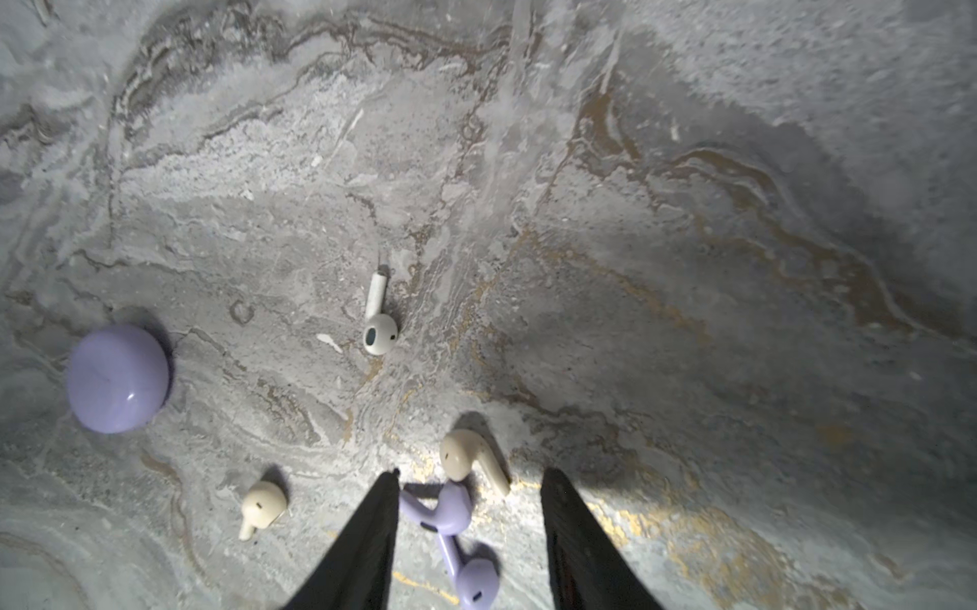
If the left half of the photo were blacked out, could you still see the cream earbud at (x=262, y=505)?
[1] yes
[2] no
2
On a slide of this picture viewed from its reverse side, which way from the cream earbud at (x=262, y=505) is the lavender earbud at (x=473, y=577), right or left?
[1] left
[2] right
1
